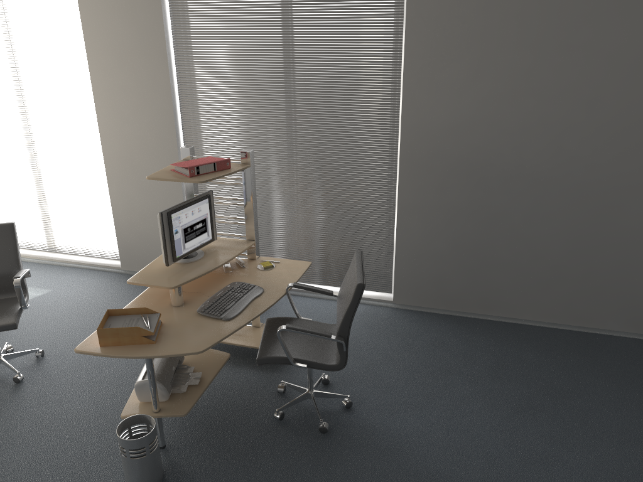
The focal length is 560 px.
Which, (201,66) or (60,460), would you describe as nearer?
(60,460)

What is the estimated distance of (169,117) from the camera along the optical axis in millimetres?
4919

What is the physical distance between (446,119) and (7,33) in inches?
160

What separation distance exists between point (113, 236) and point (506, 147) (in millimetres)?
3853

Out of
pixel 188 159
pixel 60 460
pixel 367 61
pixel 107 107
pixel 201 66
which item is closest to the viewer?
pixel 60 460

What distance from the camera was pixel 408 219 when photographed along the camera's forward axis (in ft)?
15.3

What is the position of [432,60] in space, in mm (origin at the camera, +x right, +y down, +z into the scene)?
(831, -1345, 4150)

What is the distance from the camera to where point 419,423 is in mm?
3595

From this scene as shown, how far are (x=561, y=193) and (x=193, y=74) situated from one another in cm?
316

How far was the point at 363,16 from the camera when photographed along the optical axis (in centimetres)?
424

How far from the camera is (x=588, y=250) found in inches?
172

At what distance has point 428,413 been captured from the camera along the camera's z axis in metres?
3.68

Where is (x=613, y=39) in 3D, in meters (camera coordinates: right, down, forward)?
(1.99, -1.37, 3.79)

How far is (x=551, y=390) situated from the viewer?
3.89m

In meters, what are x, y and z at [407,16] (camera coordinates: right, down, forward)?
(0.63, -1.65, 4.08)

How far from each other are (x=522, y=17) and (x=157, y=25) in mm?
2873

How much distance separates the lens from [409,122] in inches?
172

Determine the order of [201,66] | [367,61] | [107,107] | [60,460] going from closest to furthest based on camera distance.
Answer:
1. [60,460]
2. [367,61]
3. [201,66]
4. [107,107]

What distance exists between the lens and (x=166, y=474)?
10.6 ft

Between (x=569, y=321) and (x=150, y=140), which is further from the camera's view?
(x=150, y=140)

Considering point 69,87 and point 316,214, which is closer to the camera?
point 316,214

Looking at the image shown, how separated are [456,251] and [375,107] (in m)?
1.37

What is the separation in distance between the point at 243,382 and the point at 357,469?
3.73 ft
